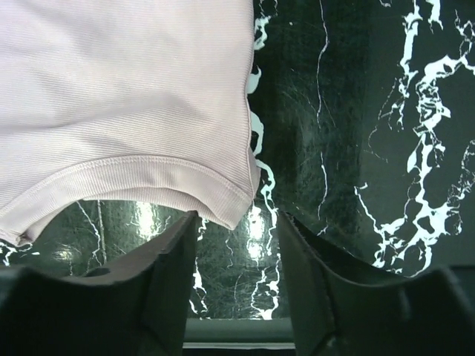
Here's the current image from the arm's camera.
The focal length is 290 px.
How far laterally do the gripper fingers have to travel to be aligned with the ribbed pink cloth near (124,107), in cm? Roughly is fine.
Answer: left 8 centimeters
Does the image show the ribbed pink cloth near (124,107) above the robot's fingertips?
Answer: yes
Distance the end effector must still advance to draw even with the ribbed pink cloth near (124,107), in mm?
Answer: 93 millimeters
